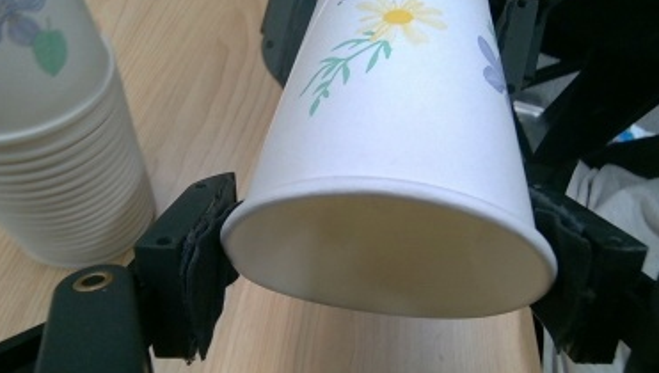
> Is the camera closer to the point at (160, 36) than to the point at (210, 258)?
no
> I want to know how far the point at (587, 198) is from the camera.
about 11.7 inches
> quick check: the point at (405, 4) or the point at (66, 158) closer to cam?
the point at (405, 4)
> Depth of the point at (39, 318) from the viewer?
about 7.3 inches
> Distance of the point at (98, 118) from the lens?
about 5.7 inches
